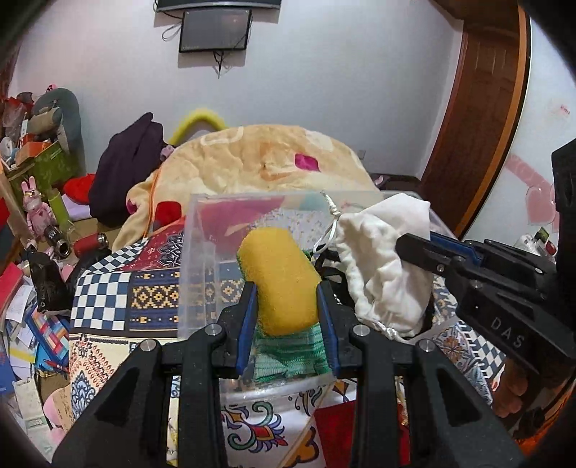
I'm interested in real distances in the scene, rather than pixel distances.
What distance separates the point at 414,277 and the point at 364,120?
5.832ft

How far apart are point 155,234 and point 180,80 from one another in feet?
3.96

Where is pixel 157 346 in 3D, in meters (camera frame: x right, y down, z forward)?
(-0.049, 0.042, 0.064)

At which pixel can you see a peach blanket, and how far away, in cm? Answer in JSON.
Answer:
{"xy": [273, 162], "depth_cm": 65.0}

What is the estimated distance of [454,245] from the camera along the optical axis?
11.8 centimetres

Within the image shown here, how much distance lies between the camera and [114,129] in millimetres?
1004

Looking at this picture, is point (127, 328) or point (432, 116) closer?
point (127, 328)

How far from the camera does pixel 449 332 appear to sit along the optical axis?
0.18m

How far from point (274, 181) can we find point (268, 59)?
106.1 cm

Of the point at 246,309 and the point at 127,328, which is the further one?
the point at 127,328

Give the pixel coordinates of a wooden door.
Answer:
[478, 119]

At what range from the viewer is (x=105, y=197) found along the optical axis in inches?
19.98

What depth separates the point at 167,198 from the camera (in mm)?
501

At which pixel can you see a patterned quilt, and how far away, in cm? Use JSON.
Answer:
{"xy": [108, 299], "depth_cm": 16.6}

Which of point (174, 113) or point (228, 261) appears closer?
point (228, 261)

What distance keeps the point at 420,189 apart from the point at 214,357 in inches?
100.86

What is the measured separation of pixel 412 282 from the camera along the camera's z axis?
0.13 metres

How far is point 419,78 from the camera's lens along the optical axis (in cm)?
133.9

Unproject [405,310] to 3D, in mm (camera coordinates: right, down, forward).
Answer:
(77, 51, 126)

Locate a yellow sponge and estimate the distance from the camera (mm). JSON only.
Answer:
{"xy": [280, 284], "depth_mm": 113}

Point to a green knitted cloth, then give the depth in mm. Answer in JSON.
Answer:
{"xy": [288, 353], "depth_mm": 141}

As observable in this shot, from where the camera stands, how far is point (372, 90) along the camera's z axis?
1.37 meters

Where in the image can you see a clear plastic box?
[196, 259]
